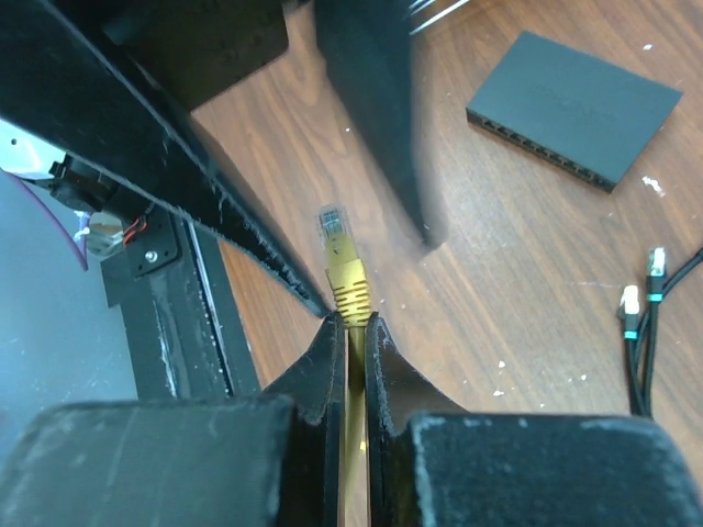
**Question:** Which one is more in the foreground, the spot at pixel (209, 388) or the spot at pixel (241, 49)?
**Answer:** The spot at pixel (241, 49)

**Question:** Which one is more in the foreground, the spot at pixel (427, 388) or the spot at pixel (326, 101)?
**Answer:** The spot at pixel (427, 388)

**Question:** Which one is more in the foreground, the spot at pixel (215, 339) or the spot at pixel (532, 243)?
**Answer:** The spot at pixel (532, 243)

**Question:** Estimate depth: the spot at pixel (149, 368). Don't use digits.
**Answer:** Forty-nine centimetres

